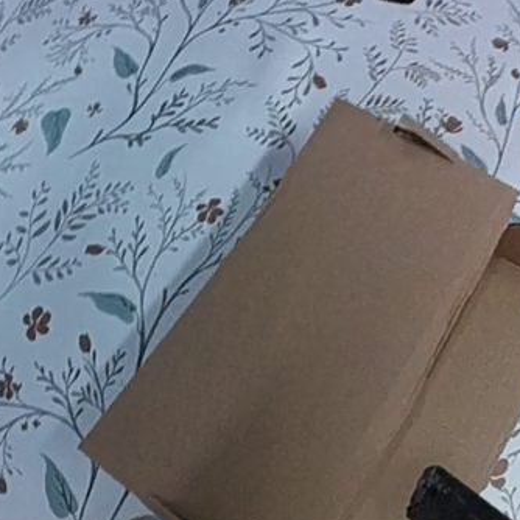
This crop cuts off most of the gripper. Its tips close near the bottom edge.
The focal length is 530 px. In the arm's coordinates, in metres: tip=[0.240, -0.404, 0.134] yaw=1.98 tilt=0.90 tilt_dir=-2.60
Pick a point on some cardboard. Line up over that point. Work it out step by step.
Cardboard: at (363, 344)
Going straight down, the gripper lands at: (226, 493)
Offset right in the image ≈ 0.049 m
Offset up in the image ≈ 0.048 m
Image right, in the arm's axes = (cos(yaw), sin(yaw)) = (cos(1.98), sin(1.98)) = (-0.398, 0.917)
Image up, in the arm's axes = (-sin(yaw), cos(yaw)) = (-0.917, -0.398)
Move = offset right × image right + offset up × image up = 0.049 × (-0.398, 0.917) + 0.048 × (-0.917, -0.398) = (-0.064, 0.026) m
Goal = tip + move = (0.240, -0.404) + (-0.064, 0.026) = (0.176, -0.378) m
Length of the move = √((-0.064)² + 0.026²) = 0.069 m
Already lined up (within 0.02 m)? 0.069 ≥ 0.02, so no
